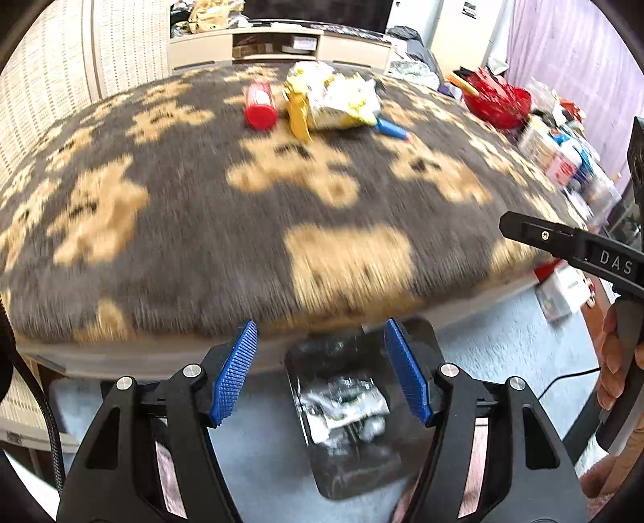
The distance from the camera to the point at (320,452) is 319 mm.
The camera is separated from the point at (300,257) by 135 mm.
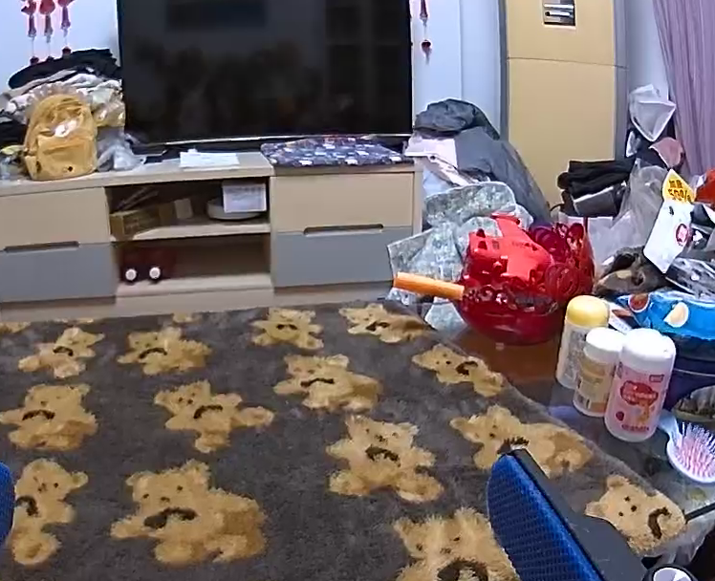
The distance from the camera to the point at (481,103) is 2353 mm.
The camera is separated from the point at (424,243) by 1904 mm.
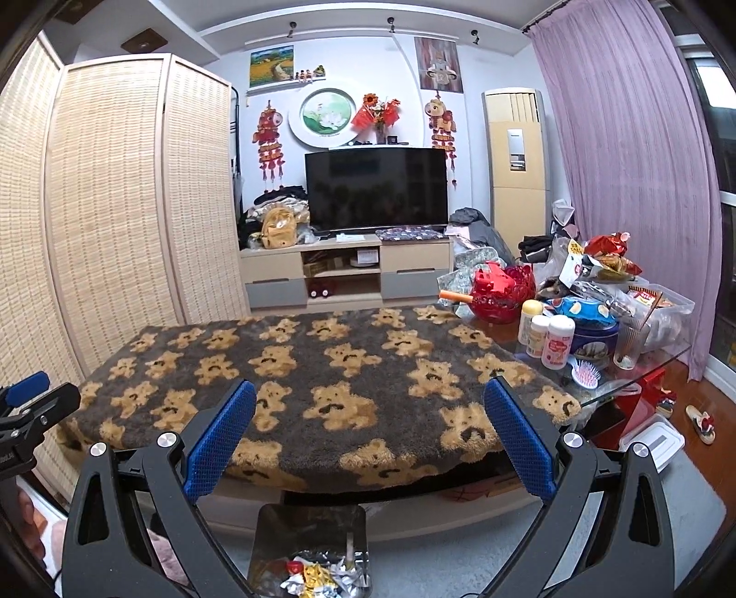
The distance from the camera to the point at (452,247) is 1812 mm.
The camera is separated from the point at (366,334) by 694 mm.
